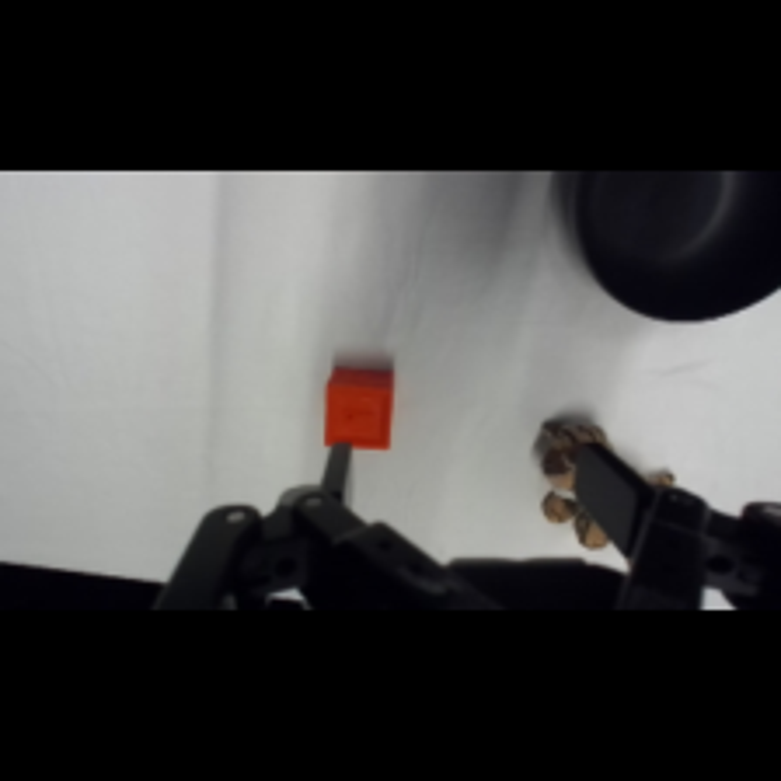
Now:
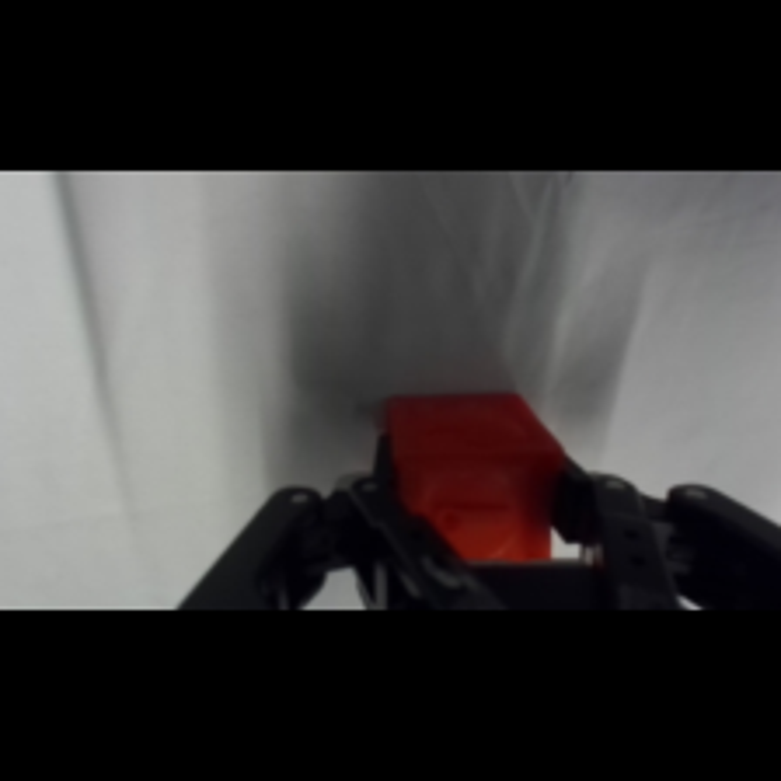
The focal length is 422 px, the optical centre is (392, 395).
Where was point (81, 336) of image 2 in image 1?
[204, 321]
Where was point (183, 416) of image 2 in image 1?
[242, 363]
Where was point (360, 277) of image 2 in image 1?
[328, 313]
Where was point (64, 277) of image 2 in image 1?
[203, 296]
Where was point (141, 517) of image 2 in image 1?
[212, 409]
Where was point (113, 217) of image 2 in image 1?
[229, 275]
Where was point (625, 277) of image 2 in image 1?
[440, 328]
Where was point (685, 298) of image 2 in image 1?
[465, 341]
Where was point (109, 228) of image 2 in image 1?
[227, 279]
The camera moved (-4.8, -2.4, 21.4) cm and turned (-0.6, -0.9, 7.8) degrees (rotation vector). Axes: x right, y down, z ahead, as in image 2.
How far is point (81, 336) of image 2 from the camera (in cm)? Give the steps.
Match in image 1: (204, 321)
Lens distortion: small
Corrected for the turn = (204, 321) rotated by (0.6, 0.9, -7.8) degrees = (203, 343)
Parallax in x = 203 − 81 = 122 px
Pixels from centre = 203 − 392 = -189 px
Depth = (focal length × move right − pixels from centre × move ahead) / parallax = (422 × (-4.8) − (-189) × 21.4) / 122 = (-2025.6 − (-4044.6)) / 122 = 2019 / 122 = 16.5 cm
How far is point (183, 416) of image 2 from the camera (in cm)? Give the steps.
Match in image 1: (242, 363)
Lens distortion: small
Corrected for the turn = (242, 363) rotated by (0.6, 0.9, -7.8) degrees = (246, 379)
Parallax in x = 246 − 183 = 63 px
Pixels from centre = 246 − 392 = -146 px
Depth = (focal length × move right − pixels from centre × move ahead) / parallax = (422 × (-4.8) − (-146) × 21.4) / 63 = (-2025.6 − (-3124.4)) / 63 = 1098.8 / 63 = 17.4 cm
